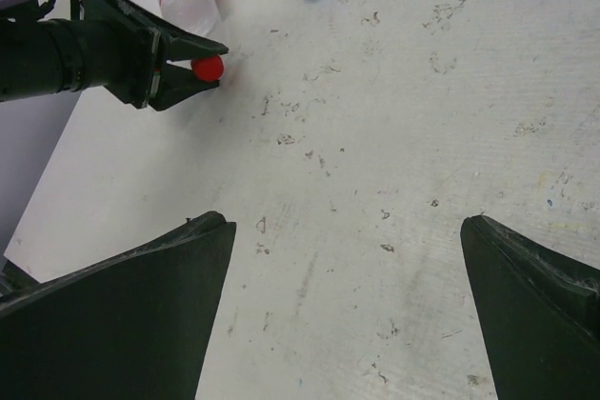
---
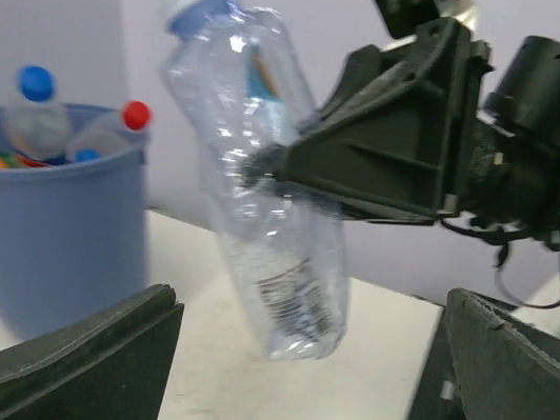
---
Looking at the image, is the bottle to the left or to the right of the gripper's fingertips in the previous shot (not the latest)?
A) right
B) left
B)

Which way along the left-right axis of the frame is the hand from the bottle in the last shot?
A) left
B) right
B)

